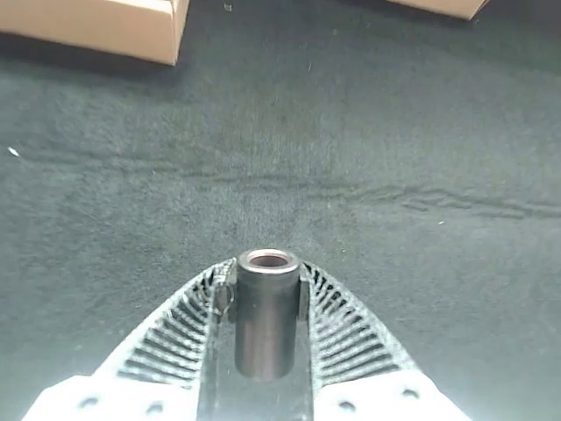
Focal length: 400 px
> Ignore everything else; how wide is the dark metal sleeve at (264, 310)?
19 millimetres
> If you measured the dark metal sleeve at (264, 310) with a tape, what would you get along its longest side?
40 millimetres
